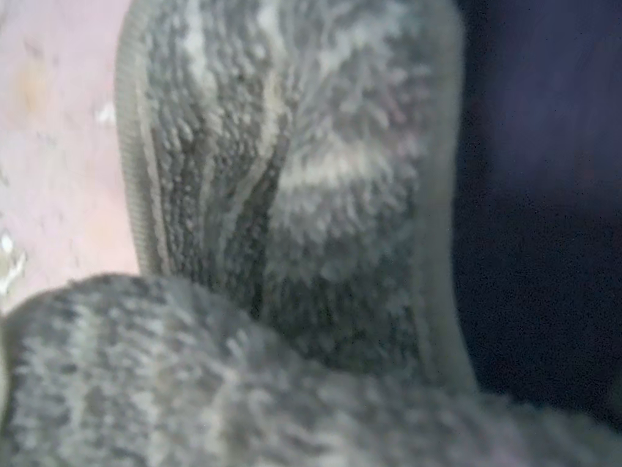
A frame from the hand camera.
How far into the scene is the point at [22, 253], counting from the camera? approx. 11.2 cm
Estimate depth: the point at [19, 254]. approx. 11.2 cm
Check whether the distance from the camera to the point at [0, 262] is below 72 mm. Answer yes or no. no
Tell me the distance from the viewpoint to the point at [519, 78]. approx. 8.1 cm
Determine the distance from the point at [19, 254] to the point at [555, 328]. approx. 13.6 cm
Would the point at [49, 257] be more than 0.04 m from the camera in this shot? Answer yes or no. yes
